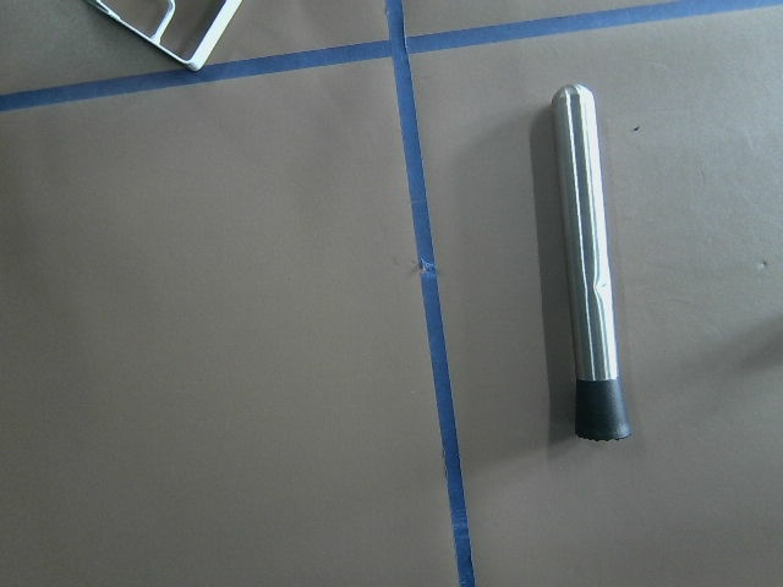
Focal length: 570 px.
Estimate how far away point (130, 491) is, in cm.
36.1
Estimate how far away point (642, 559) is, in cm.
36.4
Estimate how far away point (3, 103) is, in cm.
34.4
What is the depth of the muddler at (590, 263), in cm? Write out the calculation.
Real size ≈ 20.8 cm
Edge pixels: (578, 83), (603, 441)
Apparent size = √((603 - 578)² + (441 - 83)²) = 359 px
Distance = focal length · real size / apparent size = 570 · 20.8 / 359 = 33.0 cm
